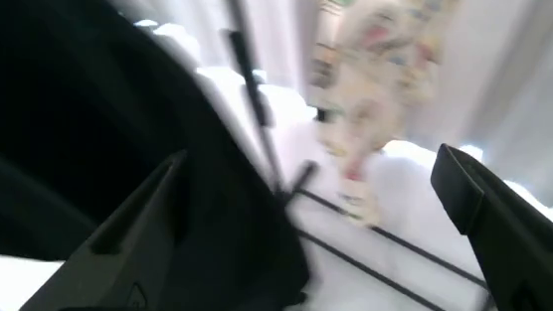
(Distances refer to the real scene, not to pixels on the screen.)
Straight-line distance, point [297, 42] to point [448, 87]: 23.3 in.
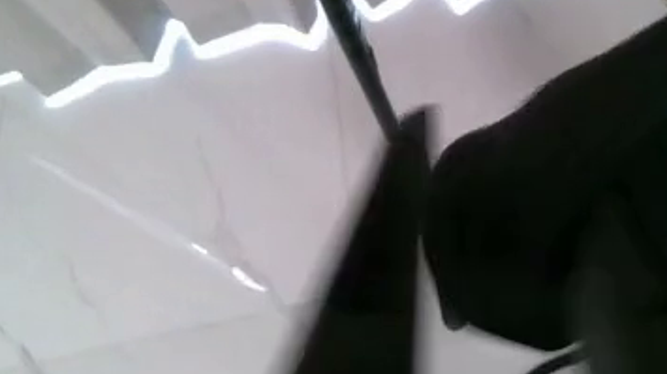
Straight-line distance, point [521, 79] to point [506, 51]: 3.0 in.
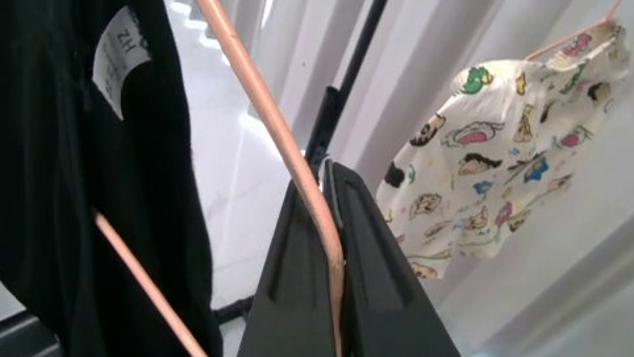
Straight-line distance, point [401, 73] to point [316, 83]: 14.9 in.
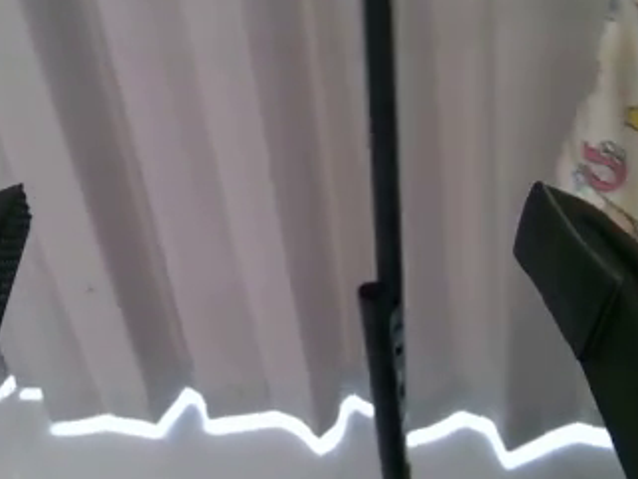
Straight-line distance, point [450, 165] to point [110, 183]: 22.2 in.
